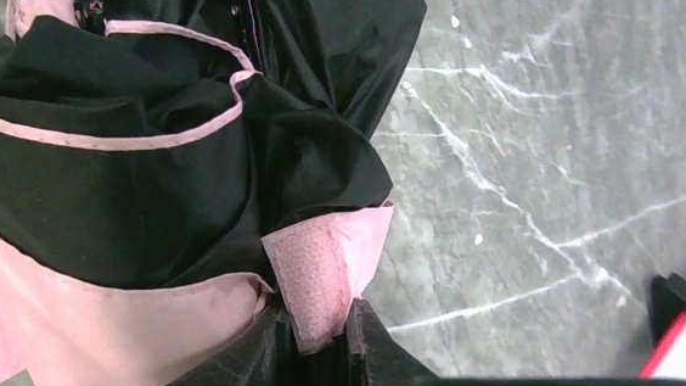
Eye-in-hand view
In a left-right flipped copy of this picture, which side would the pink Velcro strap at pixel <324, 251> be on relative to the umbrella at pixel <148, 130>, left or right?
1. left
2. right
1. left

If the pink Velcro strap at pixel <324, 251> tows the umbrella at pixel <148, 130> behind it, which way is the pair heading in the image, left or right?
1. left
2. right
2. right

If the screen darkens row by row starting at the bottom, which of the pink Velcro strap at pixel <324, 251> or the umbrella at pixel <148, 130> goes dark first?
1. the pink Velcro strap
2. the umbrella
1. the pink Velcro strap

